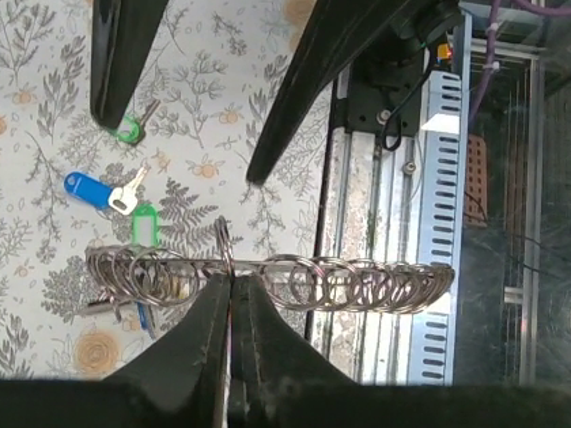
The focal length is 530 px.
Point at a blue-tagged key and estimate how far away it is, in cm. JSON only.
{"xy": [84, 188], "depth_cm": 48.2}
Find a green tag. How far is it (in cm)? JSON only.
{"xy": [146, 219], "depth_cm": 48.6}
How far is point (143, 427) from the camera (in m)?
0.037
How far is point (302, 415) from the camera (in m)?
0.032
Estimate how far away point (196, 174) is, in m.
0.498
